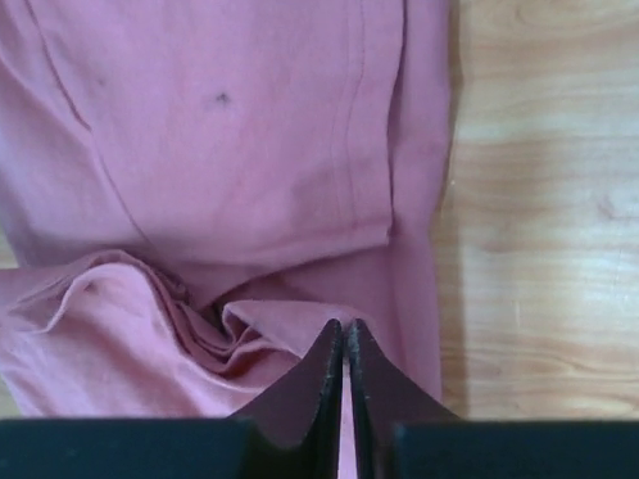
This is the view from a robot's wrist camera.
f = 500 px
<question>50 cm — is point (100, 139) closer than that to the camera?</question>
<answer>yep</answer>
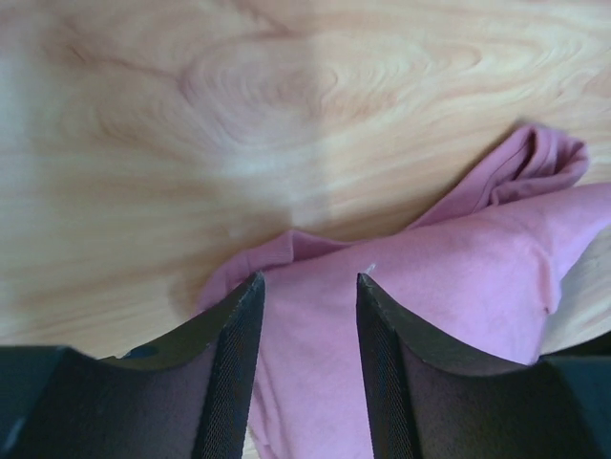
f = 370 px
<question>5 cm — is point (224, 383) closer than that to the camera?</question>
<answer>nope</answer>
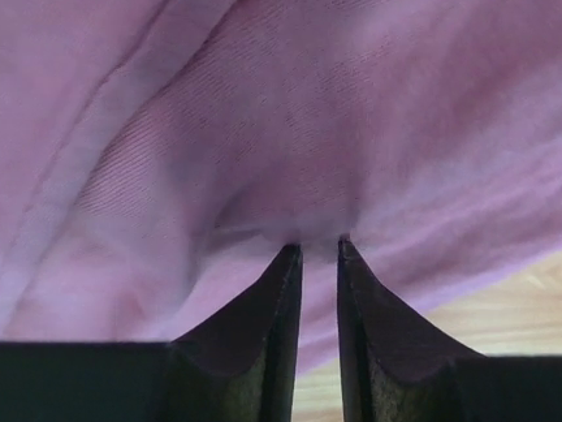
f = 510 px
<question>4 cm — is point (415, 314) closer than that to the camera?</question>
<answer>nope</answer>
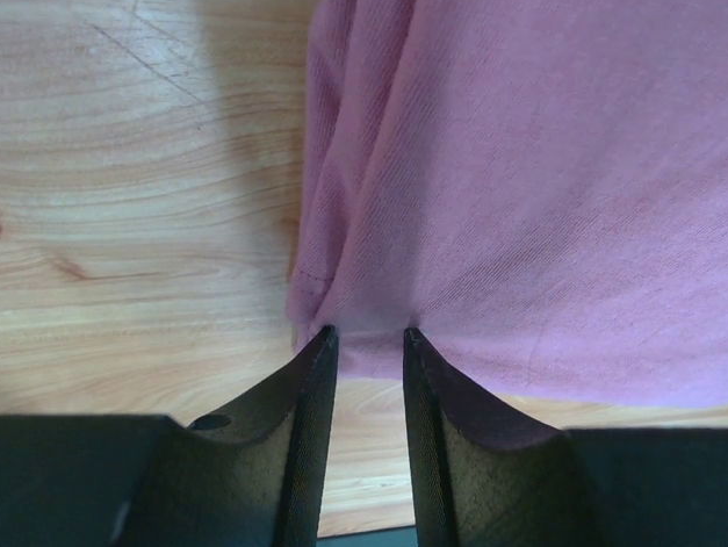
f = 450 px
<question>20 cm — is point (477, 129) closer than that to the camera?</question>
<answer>yep</answer>
